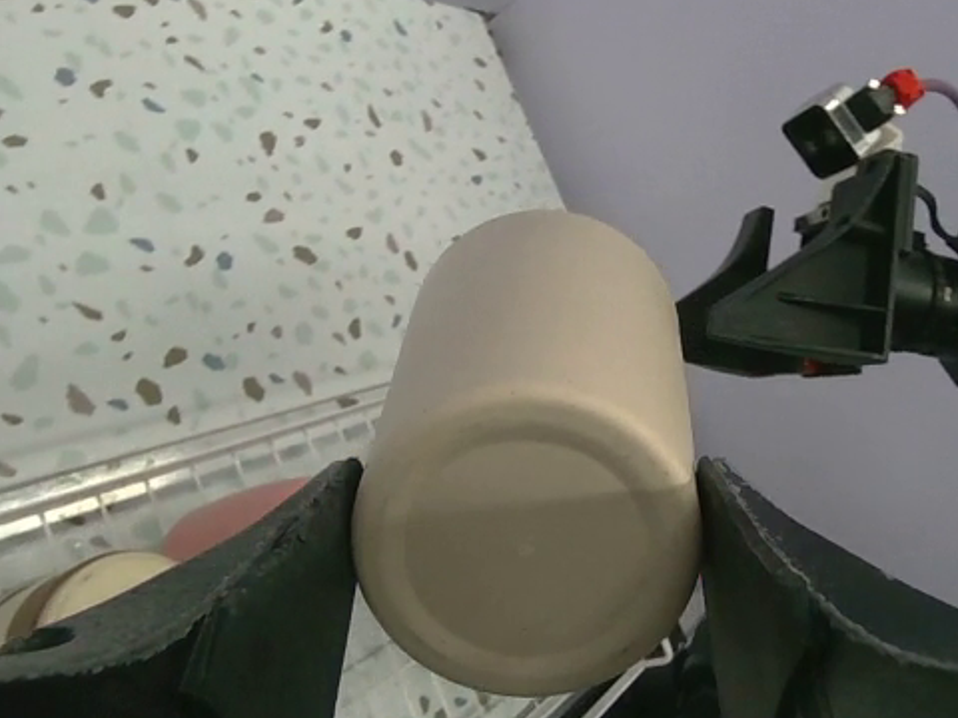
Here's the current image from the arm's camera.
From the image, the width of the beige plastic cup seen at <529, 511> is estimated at 5.6 centimeters.
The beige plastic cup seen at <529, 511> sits 13.2 centimeters from the camera.
